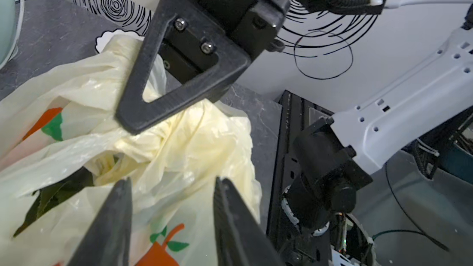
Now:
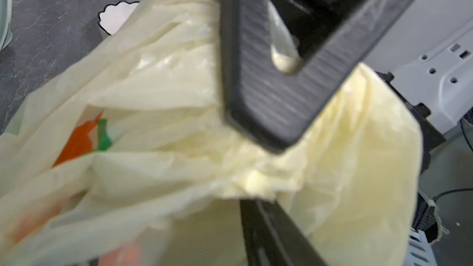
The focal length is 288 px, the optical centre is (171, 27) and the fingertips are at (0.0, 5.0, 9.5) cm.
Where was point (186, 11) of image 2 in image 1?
[118, 60]
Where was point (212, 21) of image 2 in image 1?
[127, 71]
